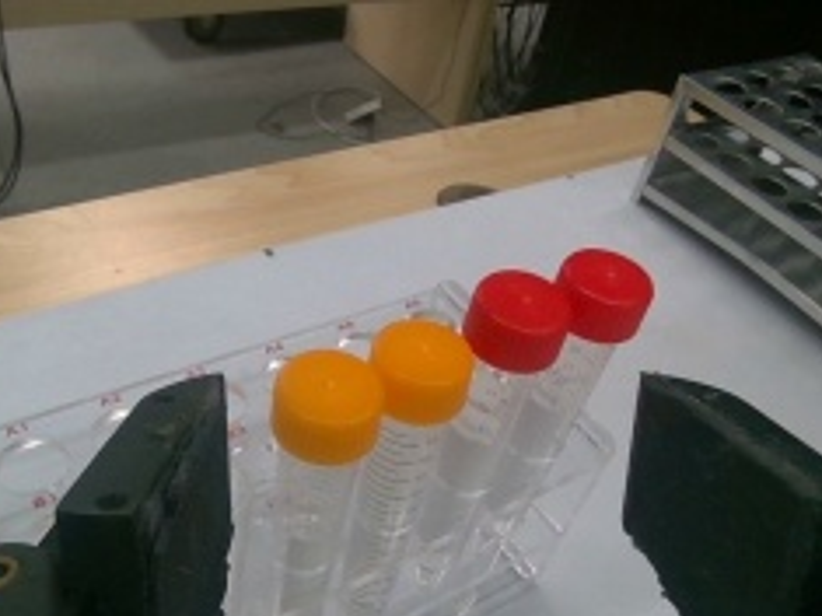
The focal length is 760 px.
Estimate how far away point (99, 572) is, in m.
0.07
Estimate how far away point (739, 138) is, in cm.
41.4
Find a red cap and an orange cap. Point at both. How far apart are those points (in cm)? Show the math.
Red cap: pixel (515, 327), depth ≈ 15.0 cm
Orange cap: pixel (330, 393), depth ≈ 13.9 cm
Difference across the image ≈ 3.9 cm
Depth difference = 15.0 − 13.9 = 1.1 cm
Total distance = √(difference across the image² + depth difference²) = √(3.9² + 1.1²) = 4.1 cm
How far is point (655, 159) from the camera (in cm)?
41.7
